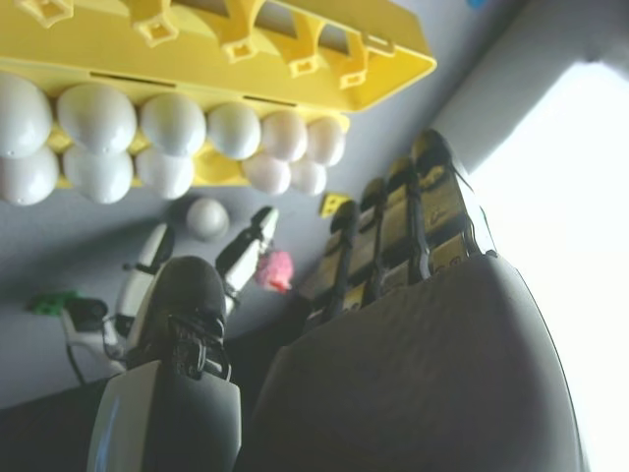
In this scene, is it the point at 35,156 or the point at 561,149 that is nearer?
the point at 35,156

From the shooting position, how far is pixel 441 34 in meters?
0.284

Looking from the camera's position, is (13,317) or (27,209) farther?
(13,317)

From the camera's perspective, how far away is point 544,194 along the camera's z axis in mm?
341

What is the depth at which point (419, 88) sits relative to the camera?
0.337 meters

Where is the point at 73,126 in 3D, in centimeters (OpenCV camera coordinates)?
(-14.0, -6.4, 16.9)

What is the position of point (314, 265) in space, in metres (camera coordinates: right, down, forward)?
(-0.038, 0.039, 0.628)

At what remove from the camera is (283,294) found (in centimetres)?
68.5

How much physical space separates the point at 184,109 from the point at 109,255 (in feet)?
0.702

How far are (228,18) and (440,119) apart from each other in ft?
0.944

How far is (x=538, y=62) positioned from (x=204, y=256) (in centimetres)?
42.1

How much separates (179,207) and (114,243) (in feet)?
0.242

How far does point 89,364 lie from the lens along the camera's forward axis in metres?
0.505

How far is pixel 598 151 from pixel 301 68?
0.276 metres

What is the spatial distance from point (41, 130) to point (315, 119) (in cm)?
18.1

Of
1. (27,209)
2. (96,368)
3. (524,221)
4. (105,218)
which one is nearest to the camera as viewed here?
(27,209)

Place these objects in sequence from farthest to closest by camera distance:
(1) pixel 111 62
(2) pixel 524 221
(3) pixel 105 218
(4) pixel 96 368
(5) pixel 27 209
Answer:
(4) pixel 96 368
(2) pixel 524 221
(3) pixel 105 218
(5) pixel 27 209
(1) pixel 111 62

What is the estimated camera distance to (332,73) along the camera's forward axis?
0.845 feet

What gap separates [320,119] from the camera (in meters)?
0.270

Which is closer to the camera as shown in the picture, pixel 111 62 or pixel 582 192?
pixel 111 62

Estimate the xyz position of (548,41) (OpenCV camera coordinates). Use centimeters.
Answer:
(19.6, -18.5, 28.4)

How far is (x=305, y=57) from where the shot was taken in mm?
192

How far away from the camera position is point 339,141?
27.6cm
